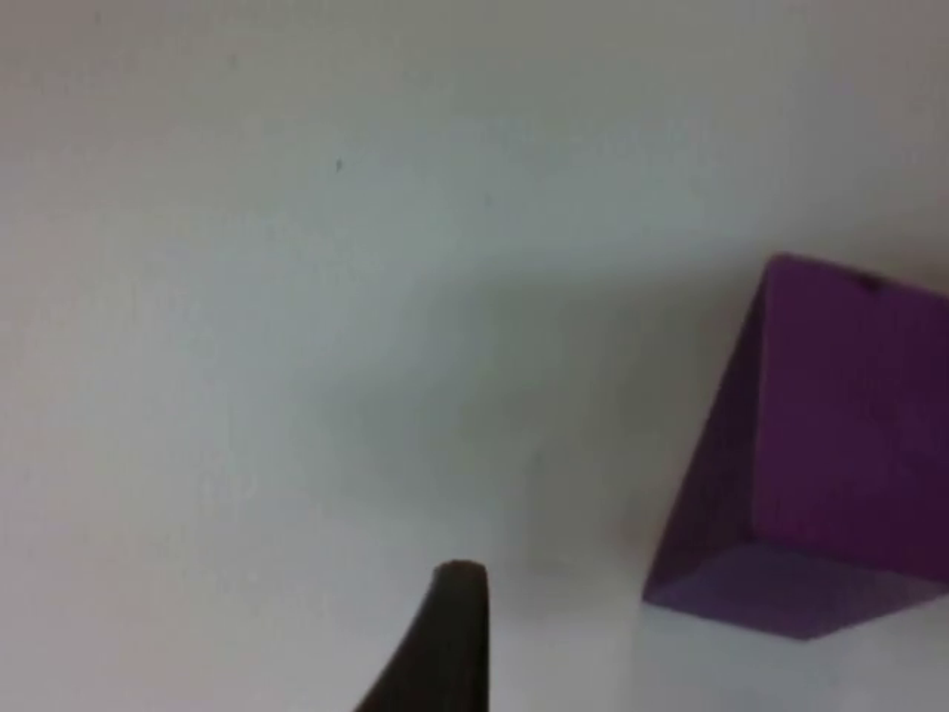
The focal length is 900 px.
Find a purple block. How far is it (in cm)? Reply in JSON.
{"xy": [838, 445], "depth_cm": 12.0}
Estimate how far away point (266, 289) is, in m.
0.135
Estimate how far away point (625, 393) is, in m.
0.141
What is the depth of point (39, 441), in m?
0.142
